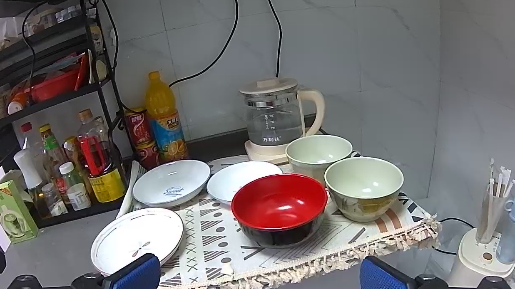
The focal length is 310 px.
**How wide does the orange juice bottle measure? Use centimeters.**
7

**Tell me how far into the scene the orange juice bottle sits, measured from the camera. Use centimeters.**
74

